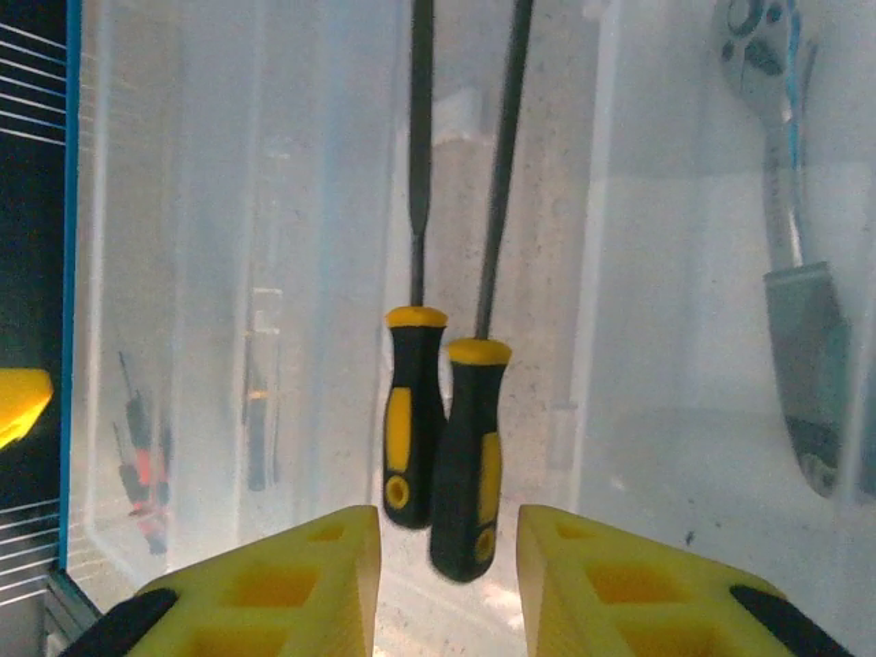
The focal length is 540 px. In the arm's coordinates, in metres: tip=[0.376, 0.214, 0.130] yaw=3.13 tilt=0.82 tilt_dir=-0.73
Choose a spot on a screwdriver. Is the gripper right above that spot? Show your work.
Screwdriver: pixel (467, 475)
Going straight down, the gripper lands at: (665, 443)
Offset right in the picture: about -0.019 m
Offset up in the picture: about 0.003 m
Picture right, in the arm's axes = (cos(yaw), sin(yaw)) = (cos(3.13), sin(3.13)) = (-1.000, 0.012)
Picture up, in the arm's axes = (-sin(yaw), cos(yaw)) = (-0.012, -1.000)
Move = offset right * picture right + offset up * picture up = -0.019 * (-1.000, 0.012) + 0.003 * (-0.012, -1.000) = (0.019, -0.003) m
Goal = tip + move = (0.376, 0.214) + (0.019, -0.003) = (0.395, 0.211) m
Distance to move = sqrt(0.019^2 + (-0.003)^2) = 0.019 m
Lined up (within 0.02 m)? 0.019 < 0.02, so yes
